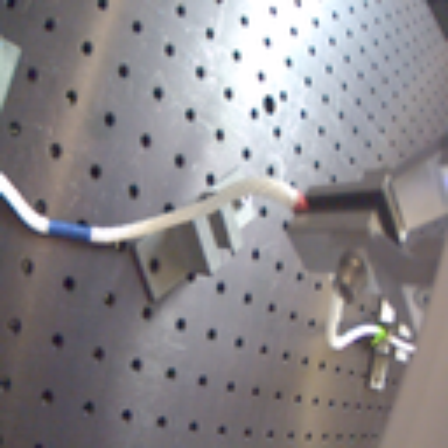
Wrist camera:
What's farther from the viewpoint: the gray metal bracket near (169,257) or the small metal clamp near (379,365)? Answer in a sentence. The small metal clamp is more distant.
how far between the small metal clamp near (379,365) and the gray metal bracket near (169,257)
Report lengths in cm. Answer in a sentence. It comes to 25.9 cm.
